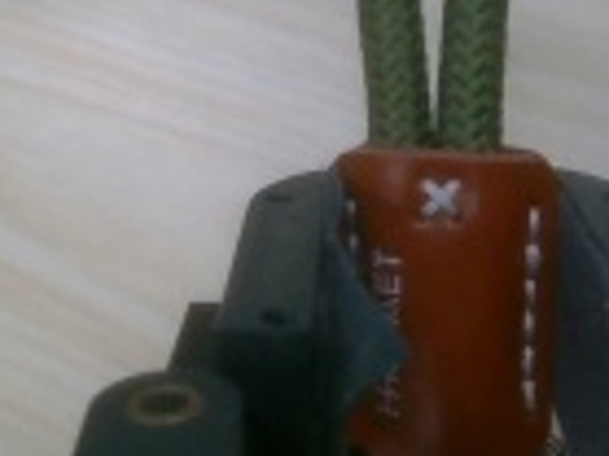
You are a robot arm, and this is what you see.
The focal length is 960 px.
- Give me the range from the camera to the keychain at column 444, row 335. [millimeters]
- around 86 mm
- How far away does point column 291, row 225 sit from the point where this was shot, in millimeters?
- around 83 mm
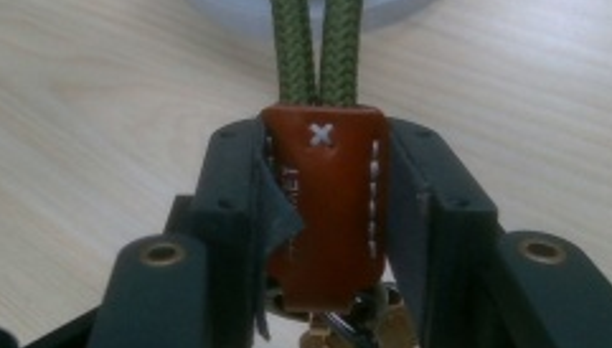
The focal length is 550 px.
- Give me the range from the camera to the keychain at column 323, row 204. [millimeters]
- around 85 mm
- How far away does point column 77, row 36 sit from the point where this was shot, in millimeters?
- around 284 mm
